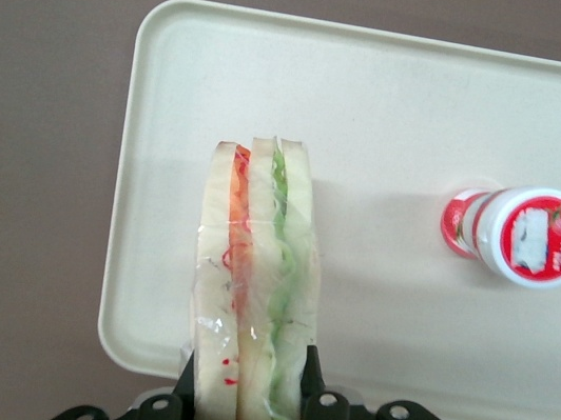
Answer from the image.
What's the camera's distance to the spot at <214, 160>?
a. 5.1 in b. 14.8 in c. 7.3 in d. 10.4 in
c
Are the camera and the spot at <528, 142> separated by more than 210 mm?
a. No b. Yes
b
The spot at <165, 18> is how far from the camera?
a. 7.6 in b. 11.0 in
b
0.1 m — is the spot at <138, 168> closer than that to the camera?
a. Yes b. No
b
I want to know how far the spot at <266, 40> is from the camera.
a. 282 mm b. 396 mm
a
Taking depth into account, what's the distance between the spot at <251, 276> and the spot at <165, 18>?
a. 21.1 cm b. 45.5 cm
a
